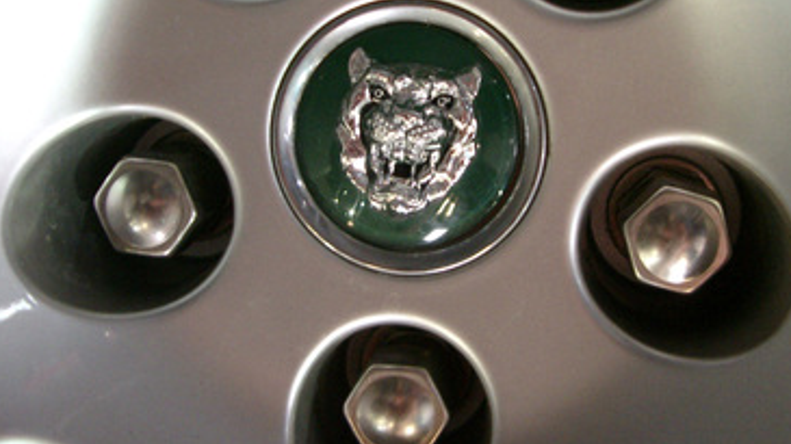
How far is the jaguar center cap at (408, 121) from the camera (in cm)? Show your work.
Opposite edges: (269, 136), (547, 136)
Real size: about 5.6 cm
Apparent size = 547 - 269 = 278 px
Focal length: about 1270 px
Distance from the camera = focal length * real size / apparent size = 1270 * 5.6 / 278 = 25.6 cm
